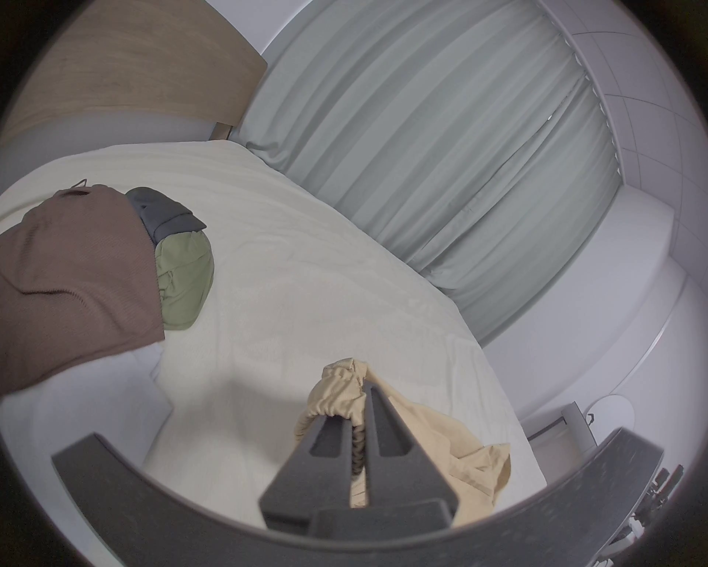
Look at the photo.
does the camera sit more than 800 millimeters from the spot at (x=374, y=210)
Write 1 for yes and 0 for no.
1
Which of the spot at (x=228, y=146) and the spot at (x=260, y=432) is at the greater distance from the camera?
the spot at (x=228, y=146)
closer one? the spot at (x=502, y=191) / the spot at (x=491, y=282)
the spot at (x=502, y=191)
Tell me the distance from the camera to the spot at (x=311, y=162).
around 957 millimeters
In three-dimensional space, how far apart are the spot at (x=427, y=308) and the spot at (x=502, y=191)?
around 952 millimeters
